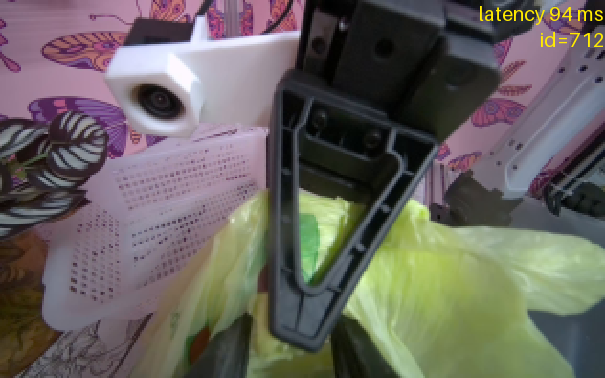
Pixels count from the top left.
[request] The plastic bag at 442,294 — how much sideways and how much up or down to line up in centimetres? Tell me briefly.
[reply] Correction is 5.7 cm to the right and 1.6 cm up.
